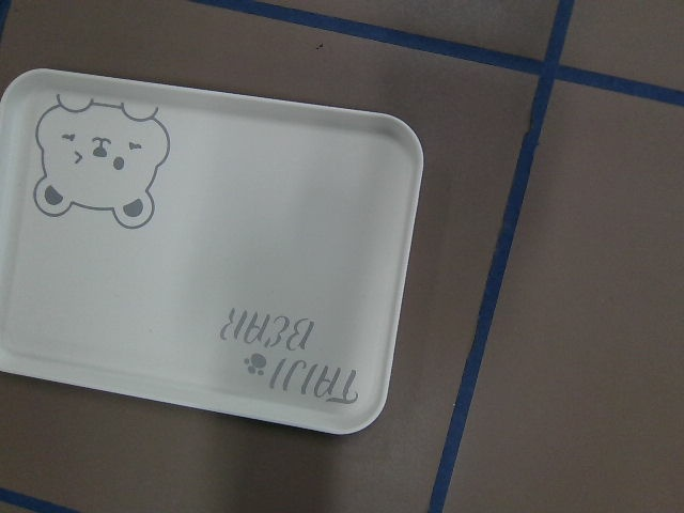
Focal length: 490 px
Q: Less than 0.68 m between the lens and the point at (219, 325)? Answer yes or no.
A: Yes
Q: Distance of the point at (565, 195) from the lens in metres? Digits only.
A: 0.341
Q: Is the point at (17, 446) in excess of 0.5 m from the lens? Answer yes or no.
A: No
Q: Please give distance of the point at (409, 324) from the point at (219, 325). (in metres) Digits only.
A: 0.137
Q: From this vantage point, how far off is the point at (409, 324) in metres? Digits only.
A: 0.349
